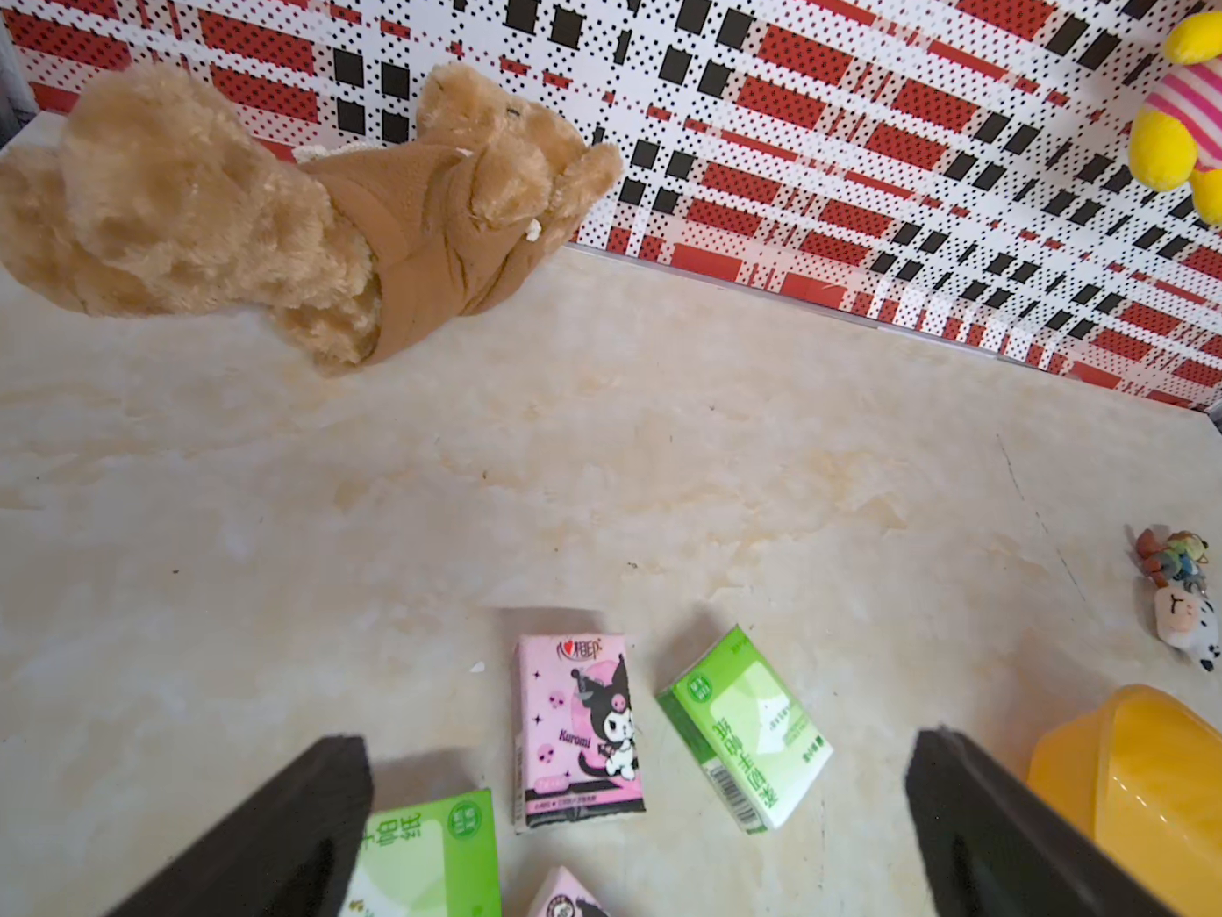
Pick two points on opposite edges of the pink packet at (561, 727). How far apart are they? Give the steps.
True size ~ 5.2 cm
Opposite edges: (517, 733), (632, 718)
Size in pixels = sqrt((632 - 517)**2 + (733 - 718)**2) = 116 px
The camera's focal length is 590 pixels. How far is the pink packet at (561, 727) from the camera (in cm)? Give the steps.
Depth = focal length * true size / size in pixels = 590 * 5.2 / 116 = 26.4 cm
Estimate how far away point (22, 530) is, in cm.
25.9
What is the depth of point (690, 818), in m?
0.280
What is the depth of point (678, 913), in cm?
25.7
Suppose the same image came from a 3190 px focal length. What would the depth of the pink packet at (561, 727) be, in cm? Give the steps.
Depth = focal length * true size / size in pixels = 3190 * 5.2 / 116 = 143.0 cm
